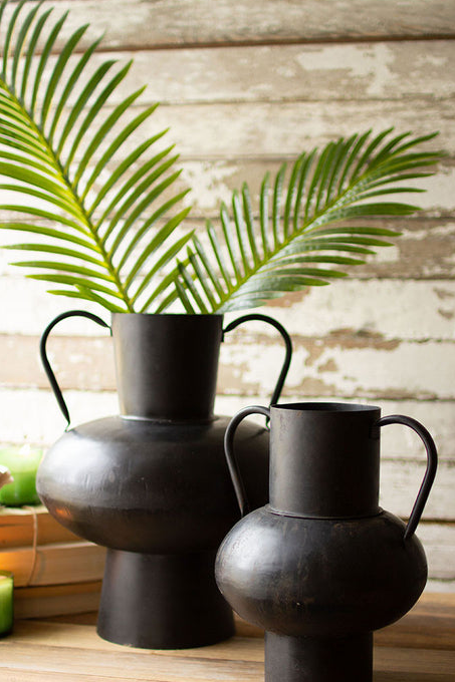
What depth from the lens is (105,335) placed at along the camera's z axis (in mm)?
1661

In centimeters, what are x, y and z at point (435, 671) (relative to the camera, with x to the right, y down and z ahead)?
(25, 39, 100)

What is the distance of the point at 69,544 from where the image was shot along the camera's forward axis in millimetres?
1230

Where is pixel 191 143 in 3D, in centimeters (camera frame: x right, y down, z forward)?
(-7, -38, 163)

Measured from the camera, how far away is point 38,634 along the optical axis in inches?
44.3

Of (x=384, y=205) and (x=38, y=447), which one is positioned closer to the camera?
(x=384, y=205)

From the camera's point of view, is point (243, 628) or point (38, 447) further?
point (38, 447)

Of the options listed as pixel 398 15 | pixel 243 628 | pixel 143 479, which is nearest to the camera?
pixel 143 479

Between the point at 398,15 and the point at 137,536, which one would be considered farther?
the point at 398,15

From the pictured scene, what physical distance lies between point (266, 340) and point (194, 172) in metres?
0.35

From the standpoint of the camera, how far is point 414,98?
1.56 metres

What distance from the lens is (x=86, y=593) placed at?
4.05 feet

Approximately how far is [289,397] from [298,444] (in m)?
0.73

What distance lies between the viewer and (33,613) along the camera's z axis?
1192mm

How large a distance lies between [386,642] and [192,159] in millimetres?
940

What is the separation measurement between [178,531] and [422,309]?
2.50 ft

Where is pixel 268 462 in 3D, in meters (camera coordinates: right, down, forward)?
(0.05, 0.15, 1.05)

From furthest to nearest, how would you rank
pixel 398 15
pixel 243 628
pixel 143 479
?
pixel 398 15, pixel 243 628, pixel 143 479

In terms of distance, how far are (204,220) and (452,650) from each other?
89 cm

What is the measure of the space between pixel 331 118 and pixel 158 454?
2.78 feet

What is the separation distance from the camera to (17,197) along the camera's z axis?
1697 millimetres

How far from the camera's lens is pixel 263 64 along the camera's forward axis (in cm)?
160

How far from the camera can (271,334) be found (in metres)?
1.62
